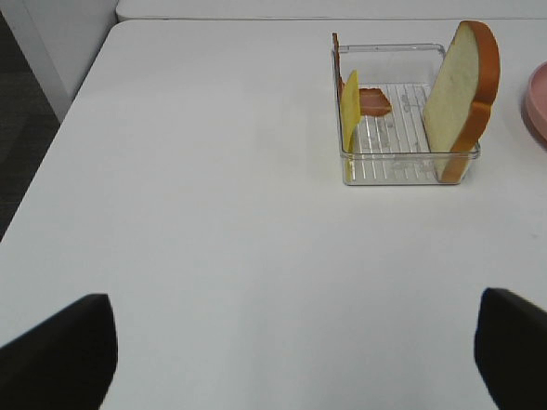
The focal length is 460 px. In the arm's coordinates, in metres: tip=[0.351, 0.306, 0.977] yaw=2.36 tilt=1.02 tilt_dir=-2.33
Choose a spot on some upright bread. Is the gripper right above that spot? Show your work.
Upright bread: pixel (460, 93)
Where the gripper would land: below the picture
Error right in the picture: about 0.152 m
Error up in the picture: about 0.298 m
Picture right, in the arm's axes = (cos(yaw), sin(yaw)) = (cos(2.36), sin(2.36)) = (-0.710, 0.704)
Picture up, in the arm's axes = (-sin(yaw), cos(yaw)) = (-0.704, -0.710)
Move = error right * picture right + error up * picture up = 0.152 * (-0.710, 0.704) + 0.298 * (-0.704, -0.710) = (-0.318, -0.105) m
Goal = tip + move = (0.351, 0.306) + (-0.318, -0.105) = (0.033, 0.201) m
Length of the move = sqrt((-0.318)^2 + (-0.105)^2) = 0.335 m
Lined up (within 0.02 m)? 0.335 >= 0.02, so no
